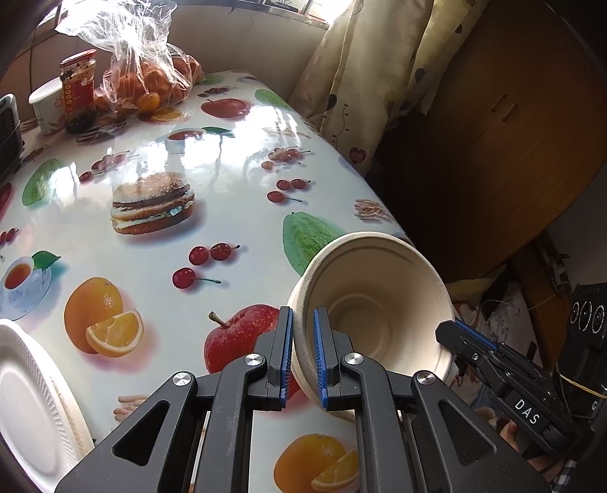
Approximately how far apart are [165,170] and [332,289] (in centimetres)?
22.5

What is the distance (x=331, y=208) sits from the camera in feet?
0.922

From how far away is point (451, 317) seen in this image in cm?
14.9

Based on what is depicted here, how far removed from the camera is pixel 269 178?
0.902ft

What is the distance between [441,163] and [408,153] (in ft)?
0.481

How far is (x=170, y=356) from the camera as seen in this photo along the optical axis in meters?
0.141

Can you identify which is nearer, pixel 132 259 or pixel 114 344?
pixel 114 344

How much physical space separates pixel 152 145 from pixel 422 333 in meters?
0.368

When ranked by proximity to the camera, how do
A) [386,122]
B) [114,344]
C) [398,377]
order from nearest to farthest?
[398,377] < [114,344] < [386,122]

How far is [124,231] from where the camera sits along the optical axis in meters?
0.172

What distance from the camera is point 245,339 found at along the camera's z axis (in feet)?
0.562

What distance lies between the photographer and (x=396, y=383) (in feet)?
0.232

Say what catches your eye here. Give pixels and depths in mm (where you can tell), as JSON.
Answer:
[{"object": "white cup", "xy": [46, 104]}, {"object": "red-lidded jar", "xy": [78, 91]}, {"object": "table", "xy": [235, 212], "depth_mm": 230}, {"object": "patterned curtain", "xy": [364, 76], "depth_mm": 391}]

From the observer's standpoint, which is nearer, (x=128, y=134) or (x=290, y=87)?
(x=128, y=134)

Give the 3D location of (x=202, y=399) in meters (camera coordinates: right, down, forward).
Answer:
(-0.034, 0.049, 0.063)

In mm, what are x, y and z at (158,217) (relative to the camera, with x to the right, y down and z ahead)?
(-140, -36, 194)

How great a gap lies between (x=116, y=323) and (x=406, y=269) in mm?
233

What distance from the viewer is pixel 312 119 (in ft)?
2.116
